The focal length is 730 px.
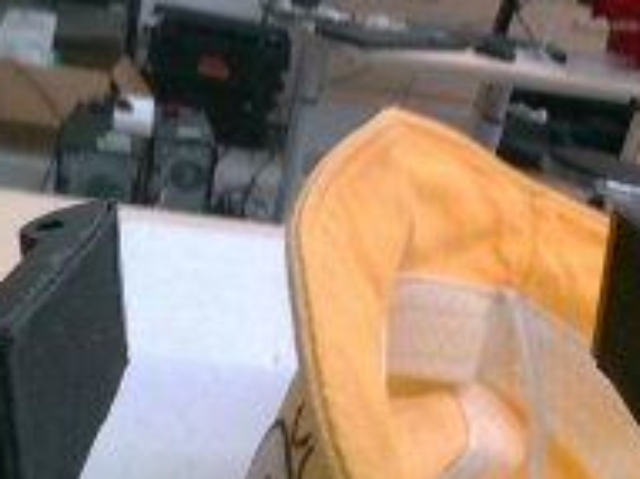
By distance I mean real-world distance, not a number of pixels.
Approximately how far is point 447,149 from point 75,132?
1427 millimetres

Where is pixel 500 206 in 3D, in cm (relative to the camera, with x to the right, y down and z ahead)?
(5.6, -1.1, 23.1)

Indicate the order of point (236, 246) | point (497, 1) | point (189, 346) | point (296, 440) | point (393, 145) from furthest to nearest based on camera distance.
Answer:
point (497, 1), point (236, 246), point (189, 346), point (393, 145), point (296, 440)

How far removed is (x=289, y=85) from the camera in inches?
110.10

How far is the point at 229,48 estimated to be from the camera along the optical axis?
2685 millimetres

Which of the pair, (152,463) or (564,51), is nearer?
(152,463)

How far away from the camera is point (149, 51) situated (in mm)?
2717

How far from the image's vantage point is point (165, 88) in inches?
108.93

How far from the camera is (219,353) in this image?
1.030 ft

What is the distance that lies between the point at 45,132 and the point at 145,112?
2.973ft

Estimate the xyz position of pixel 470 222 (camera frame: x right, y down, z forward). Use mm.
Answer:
(45, -5, 222)

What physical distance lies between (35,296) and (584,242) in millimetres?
201

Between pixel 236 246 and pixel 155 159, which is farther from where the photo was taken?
pixel 155 159

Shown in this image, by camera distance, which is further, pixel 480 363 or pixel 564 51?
pixel 564 51

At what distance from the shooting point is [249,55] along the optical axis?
8.801ft

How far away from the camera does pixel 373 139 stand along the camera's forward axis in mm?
166

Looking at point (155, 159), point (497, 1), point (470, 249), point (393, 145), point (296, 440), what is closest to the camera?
point (296, 440)

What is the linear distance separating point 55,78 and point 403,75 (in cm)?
121.3

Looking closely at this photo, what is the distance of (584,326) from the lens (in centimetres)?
23.0

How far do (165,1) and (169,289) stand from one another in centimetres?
282.3

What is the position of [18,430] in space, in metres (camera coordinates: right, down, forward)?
(-0.029, 0.018, 0.068)

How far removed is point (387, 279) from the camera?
168 millimetres

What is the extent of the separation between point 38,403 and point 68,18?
3.03 metres
